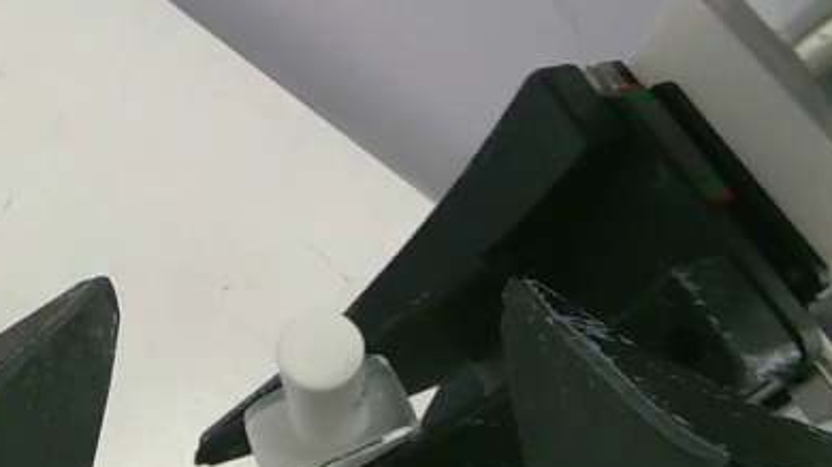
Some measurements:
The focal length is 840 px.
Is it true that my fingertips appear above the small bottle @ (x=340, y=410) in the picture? yes
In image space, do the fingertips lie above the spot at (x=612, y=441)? yes
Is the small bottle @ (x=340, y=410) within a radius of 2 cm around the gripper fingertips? no
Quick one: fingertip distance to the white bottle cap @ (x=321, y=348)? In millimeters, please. 15 mm
